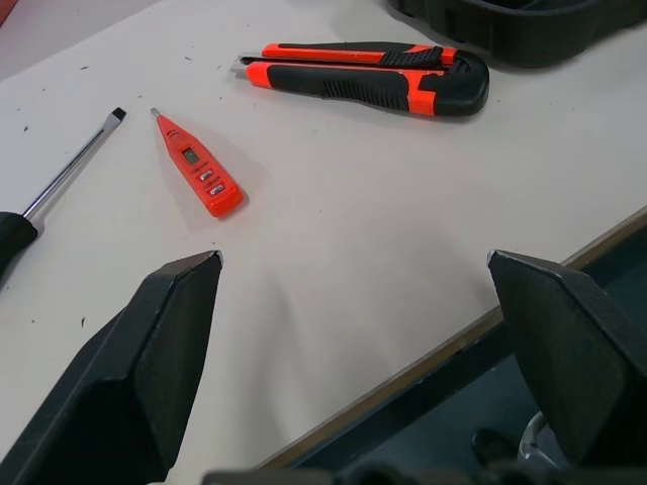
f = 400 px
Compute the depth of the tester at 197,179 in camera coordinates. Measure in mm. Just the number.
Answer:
182
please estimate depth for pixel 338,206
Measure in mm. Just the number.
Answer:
165
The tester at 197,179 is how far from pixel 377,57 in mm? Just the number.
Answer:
104
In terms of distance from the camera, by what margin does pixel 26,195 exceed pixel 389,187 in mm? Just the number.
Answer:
61
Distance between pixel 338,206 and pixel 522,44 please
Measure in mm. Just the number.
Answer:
111
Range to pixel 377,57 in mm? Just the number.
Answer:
192
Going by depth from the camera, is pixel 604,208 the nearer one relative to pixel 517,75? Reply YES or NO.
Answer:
YES.
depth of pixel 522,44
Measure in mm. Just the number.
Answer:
176
